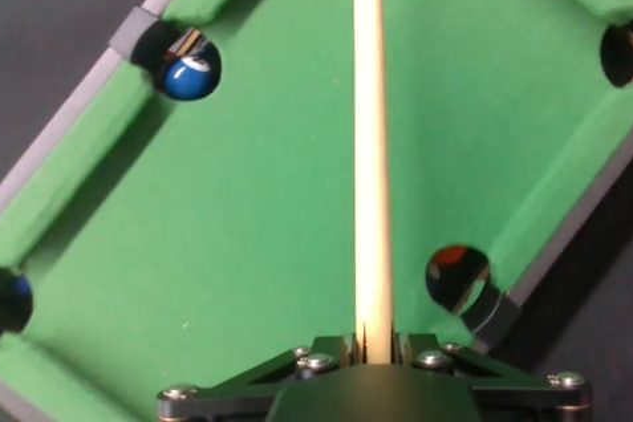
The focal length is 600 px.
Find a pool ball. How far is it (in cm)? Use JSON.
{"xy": [451, 260], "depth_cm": 33.9}
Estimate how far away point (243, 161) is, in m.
0.30
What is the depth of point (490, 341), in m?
0.29
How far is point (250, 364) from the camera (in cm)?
30.2
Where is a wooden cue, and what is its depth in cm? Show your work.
Position in the image: (370, 143)
Opposite edges: (355, 154), (388, 154)
Size in the image = 388 - 355 = 33 px
Real size ≈ 1.1 cm
Depth = focal length · real size / size in the image = 600 · 1.1 / 33 = 20.0 cm
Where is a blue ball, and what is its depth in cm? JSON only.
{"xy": [191, 74], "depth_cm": 29.9}
